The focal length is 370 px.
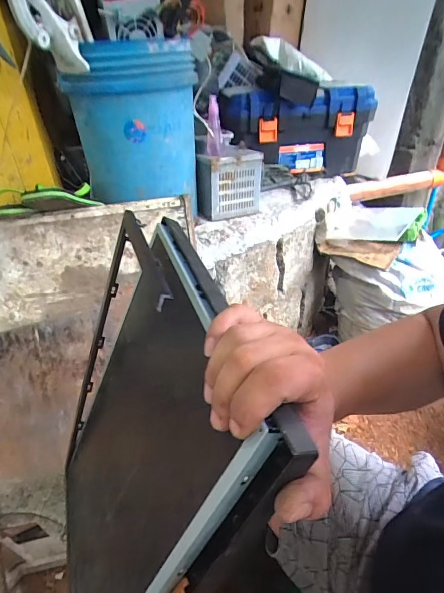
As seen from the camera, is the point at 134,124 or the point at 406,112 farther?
the point at 406,112

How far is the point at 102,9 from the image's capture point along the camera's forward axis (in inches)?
26.45

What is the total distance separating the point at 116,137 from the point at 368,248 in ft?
2.667

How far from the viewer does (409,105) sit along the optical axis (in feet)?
5.236

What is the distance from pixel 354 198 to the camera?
67.30 inches

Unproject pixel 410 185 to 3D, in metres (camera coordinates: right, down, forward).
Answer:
(0.901, -0.529, 1.788)

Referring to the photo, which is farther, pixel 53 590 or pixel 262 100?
pixel 262 100

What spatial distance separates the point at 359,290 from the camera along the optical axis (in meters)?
1.204

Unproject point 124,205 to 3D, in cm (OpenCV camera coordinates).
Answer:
(-20.4, -18.9, 78.1)

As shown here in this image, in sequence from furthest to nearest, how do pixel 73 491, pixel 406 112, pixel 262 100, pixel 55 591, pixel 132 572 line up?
pixel 406 112, pixel 262 100, pixel 55 591, pixel 73 491, pixel 132 572

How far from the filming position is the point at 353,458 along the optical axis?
486 millimetres

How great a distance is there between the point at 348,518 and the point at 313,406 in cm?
31.7

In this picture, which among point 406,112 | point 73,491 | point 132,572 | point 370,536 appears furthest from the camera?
point 406,112

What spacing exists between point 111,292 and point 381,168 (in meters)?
1.664

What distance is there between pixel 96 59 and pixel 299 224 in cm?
66.1

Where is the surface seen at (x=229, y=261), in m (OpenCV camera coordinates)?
(0.020, -0.091, 0.976)

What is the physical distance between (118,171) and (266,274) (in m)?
0.487

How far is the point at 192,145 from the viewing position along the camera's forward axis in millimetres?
881

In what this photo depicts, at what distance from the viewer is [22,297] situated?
0.802m

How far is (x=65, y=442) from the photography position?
81.0 centimetres

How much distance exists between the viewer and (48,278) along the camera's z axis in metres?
0.796

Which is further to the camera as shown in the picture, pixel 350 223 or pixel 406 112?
pixel 406 112

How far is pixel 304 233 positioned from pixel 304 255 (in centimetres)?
8.0
